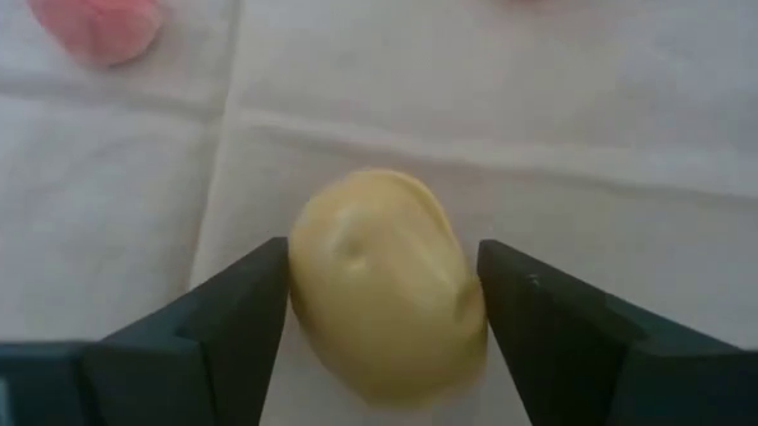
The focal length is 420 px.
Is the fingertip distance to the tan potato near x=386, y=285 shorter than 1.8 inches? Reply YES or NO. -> YES
